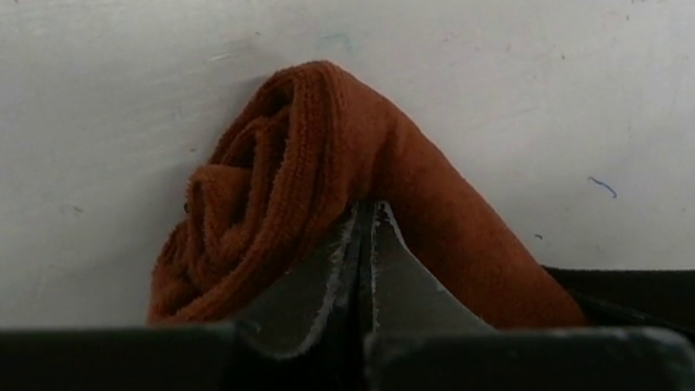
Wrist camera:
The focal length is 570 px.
So is the brown towel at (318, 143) left of the fingers, or right of them?
1: left 2: right

1

How far should I advance the hand so its fingertips are level with the brown towel? Answer in m.

0.005 m

